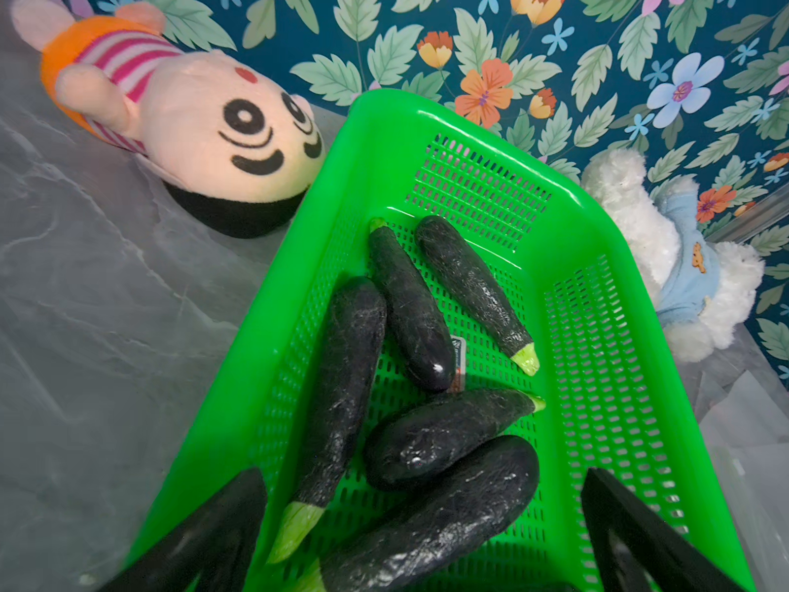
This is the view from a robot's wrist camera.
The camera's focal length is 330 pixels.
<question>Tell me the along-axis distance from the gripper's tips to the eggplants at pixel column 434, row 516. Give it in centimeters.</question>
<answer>4.2cm.</answer>
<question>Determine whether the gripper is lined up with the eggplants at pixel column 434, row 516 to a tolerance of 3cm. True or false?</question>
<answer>False.</answer>
